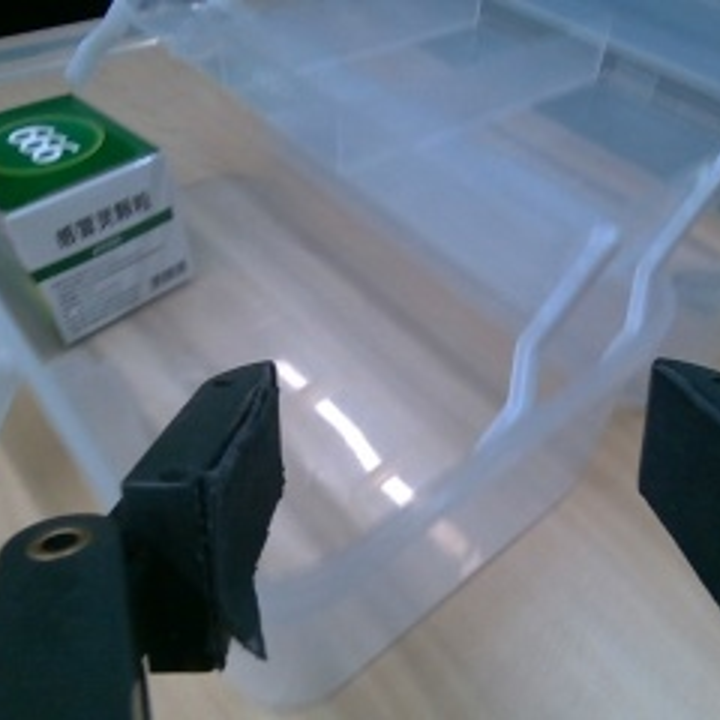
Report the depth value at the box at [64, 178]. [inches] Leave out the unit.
11.3

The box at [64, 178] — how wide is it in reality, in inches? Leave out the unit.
3.0

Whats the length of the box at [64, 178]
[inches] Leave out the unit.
4.3

